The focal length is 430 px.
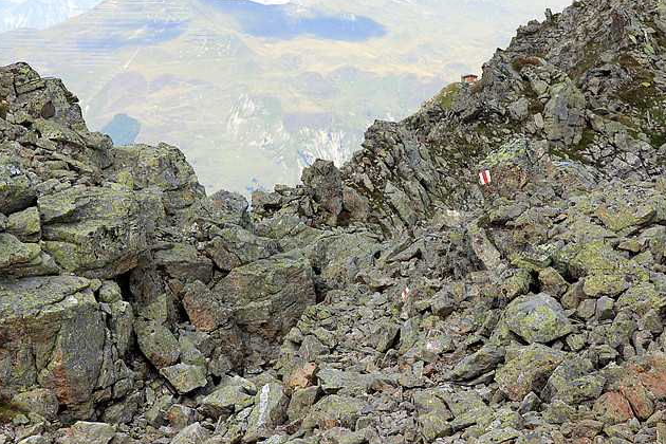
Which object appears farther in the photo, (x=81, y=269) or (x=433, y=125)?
(x=433, y=125)

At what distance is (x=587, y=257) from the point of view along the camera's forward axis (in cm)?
1760

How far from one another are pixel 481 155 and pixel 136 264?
51368mm

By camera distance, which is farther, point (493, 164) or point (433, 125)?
point (433, 125)

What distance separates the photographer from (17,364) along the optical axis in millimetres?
18505

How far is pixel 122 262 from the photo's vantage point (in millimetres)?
24327

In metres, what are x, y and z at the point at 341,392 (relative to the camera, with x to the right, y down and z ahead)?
(0.35, 6.68, 16.96)

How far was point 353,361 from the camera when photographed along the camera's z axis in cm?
2073

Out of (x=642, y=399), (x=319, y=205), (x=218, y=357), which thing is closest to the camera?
(x=642, y=399)

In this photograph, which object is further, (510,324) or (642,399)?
(510,324)

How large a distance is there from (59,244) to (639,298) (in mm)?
25287

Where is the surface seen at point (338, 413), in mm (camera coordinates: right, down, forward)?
(203, 6739, 15226)

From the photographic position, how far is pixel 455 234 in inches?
1044

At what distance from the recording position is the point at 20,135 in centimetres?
2775

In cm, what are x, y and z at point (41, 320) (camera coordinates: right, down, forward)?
(-1254, 426, 1864)

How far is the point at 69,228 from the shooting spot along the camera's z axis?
22653 mm

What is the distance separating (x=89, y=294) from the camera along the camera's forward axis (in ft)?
68.4

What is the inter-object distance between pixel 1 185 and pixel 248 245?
15548 millimetres

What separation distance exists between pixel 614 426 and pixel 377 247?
25731mm

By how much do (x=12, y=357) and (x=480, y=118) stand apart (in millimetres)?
65890

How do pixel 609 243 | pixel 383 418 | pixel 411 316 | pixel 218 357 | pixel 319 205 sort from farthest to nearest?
1. pixel 319 205
2. pixel 218 357
3. pixel 411 316
4. pixel 609 243
5. pixel 383 418

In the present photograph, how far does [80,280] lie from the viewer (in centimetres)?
2122

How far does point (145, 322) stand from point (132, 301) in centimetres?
221
